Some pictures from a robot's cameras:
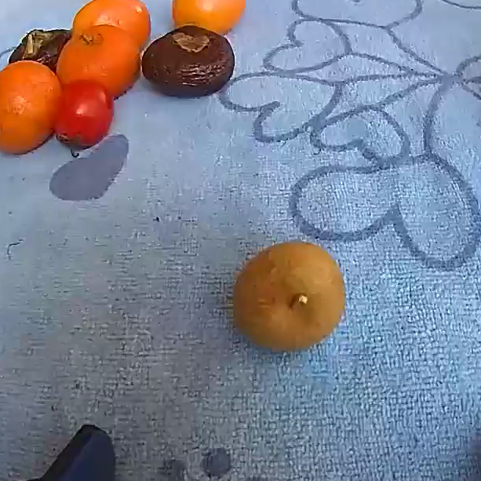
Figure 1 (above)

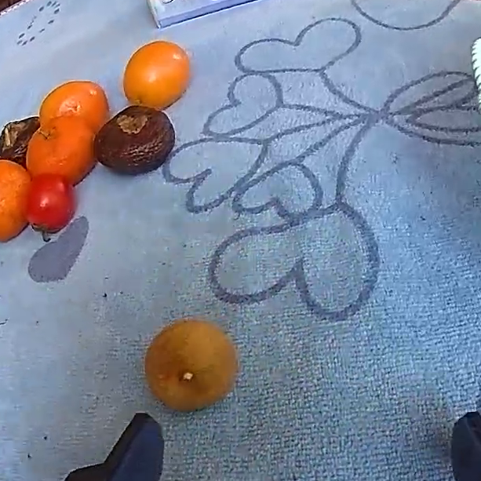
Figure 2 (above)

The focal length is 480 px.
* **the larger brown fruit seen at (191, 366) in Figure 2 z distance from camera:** 12.8 cm.
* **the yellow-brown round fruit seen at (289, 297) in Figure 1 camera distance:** 10.7 cm.
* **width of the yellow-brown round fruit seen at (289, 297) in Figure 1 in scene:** 2.7 cm.
